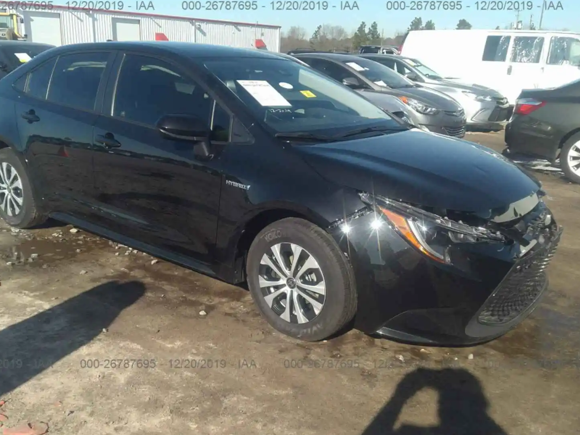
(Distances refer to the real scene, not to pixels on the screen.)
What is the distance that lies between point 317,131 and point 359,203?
798 mm

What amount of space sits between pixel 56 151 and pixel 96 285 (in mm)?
1160

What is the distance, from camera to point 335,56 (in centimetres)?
1010

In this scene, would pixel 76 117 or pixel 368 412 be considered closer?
pixel 368 412

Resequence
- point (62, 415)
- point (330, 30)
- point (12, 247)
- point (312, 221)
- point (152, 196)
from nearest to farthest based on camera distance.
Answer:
point (62, 415), point (312, 221), point (152, 196), point (12, 247), point (330, 30)

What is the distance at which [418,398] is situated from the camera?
9.58 feet

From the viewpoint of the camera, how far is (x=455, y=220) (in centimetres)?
294

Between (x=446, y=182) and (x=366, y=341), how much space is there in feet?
3.62

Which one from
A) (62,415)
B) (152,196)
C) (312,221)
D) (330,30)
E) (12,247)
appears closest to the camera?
(62,415)

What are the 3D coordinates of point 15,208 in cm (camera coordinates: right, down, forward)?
(-248, -8, 497)

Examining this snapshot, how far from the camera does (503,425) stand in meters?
2.75

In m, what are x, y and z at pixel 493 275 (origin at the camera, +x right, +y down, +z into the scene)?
(1.04, 0.30, 2.89)

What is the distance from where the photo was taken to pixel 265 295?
11.3 ft

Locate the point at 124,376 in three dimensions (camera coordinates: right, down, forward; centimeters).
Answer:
(-90, 86, 300)

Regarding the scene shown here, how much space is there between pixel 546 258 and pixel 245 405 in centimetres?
194

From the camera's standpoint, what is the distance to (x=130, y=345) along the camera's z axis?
3296 mm

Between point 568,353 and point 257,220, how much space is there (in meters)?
2.06

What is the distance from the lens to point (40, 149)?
4.53 meters

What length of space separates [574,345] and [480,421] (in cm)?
115

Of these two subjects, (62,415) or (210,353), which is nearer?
(62,415)

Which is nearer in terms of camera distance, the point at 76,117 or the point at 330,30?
the point at 76,117

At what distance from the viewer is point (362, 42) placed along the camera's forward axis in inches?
2187

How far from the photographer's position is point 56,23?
25553 mm
